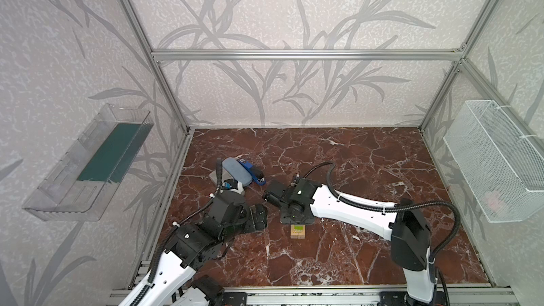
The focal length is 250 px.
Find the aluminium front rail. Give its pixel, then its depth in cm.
(470, 305), 76.7 cm
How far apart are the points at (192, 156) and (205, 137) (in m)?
0.122
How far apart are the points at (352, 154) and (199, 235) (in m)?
0.799
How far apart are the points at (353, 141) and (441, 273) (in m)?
0.624
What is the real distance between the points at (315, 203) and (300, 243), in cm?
38.4
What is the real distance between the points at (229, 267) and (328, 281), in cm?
32.8
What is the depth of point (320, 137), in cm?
120.3
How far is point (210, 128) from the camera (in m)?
1.237
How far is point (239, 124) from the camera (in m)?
1.279
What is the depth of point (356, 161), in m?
1.111
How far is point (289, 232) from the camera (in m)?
0.892
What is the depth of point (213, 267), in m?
0.835
